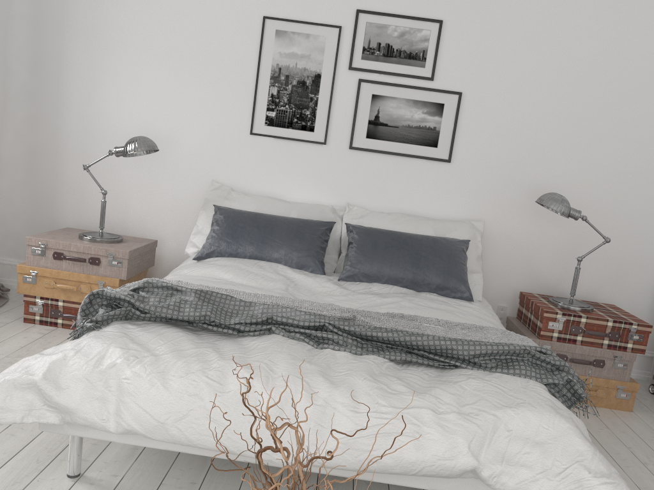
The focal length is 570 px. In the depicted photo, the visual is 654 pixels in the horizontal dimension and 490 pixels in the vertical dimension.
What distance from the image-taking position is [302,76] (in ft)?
13.0

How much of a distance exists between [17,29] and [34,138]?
2.50ft

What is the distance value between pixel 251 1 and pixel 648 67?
275 cm

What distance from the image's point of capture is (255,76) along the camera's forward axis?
13.0ft

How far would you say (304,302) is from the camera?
2732 millimetres

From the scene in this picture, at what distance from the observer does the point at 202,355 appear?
2027 mm

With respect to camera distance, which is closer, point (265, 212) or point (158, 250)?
point (265, 212)

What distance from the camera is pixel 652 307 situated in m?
4.07

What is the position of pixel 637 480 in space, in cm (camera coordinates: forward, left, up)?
(261, -143, -109)

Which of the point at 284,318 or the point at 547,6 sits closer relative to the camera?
the point at 284,318

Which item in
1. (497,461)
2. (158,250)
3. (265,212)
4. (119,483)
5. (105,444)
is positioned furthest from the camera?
(158,250)

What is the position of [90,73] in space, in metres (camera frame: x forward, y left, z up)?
(4.02, 1.68, 1.22)

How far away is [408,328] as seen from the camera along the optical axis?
2542 mm

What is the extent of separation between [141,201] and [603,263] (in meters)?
3.36

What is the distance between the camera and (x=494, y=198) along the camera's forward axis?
13.2 ft

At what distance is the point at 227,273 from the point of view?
3.21m

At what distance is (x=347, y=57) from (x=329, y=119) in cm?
44

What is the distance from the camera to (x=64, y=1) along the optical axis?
3.96 m

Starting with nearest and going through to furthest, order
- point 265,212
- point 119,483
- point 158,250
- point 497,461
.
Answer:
point 497,461
point 119,483
point 265,212
point 158,250

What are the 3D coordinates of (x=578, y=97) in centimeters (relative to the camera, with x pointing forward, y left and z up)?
(389, -173, 101)

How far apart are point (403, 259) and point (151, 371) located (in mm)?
1901

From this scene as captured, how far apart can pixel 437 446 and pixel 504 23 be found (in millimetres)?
3085

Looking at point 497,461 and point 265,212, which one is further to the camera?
point 265,212
